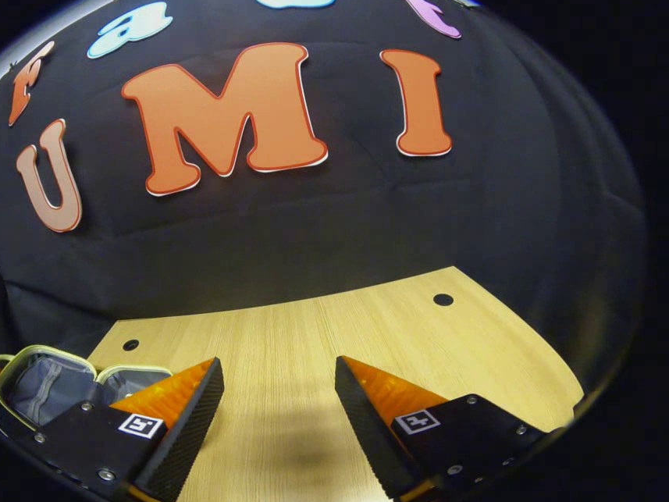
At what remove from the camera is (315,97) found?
42.7 cm

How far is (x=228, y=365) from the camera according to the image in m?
0.445

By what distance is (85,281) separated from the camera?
0.414 meters

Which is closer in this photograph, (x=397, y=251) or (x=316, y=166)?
(x=316, y=166)

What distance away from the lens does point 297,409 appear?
0.358 metres

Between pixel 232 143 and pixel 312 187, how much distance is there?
0.191m

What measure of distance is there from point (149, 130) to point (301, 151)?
1.003 ft

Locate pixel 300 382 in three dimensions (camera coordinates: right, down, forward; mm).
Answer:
(-50, 276, 417)

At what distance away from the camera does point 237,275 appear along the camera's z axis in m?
0.575

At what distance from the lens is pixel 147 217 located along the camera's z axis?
43.2cm

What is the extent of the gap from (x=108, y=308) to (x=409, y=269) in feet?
2.841

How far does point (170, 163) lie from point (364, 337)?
576 millimetres

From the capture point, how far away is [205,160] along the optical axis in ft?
1.359

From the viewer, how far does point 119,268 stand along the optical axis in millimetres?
459

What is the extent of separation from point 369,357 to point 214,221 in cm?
45.4

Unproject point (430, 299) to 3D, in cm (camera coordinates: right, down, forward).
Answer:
(27.3, 14.1, 67.0)

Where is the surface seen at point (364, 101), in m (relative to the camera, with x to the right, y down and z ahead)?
(0.088, -0.353, 0.458)

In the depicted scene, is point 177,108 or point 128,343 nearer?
point 177,108

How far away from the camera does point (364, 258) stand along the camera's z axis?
66.0 cm

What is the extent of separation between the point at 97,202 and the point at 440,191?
82.7 cm

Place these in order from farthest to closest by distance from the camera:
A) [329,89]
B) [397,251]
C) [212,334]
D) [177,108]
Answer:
1. [397,251]
2. [212,334]
3. [329,89]
4. [177,108]

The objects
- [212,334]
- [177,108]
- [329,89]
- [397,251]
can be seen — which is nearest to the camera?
[177,108]

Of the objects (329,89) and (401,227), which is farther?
(401,227)
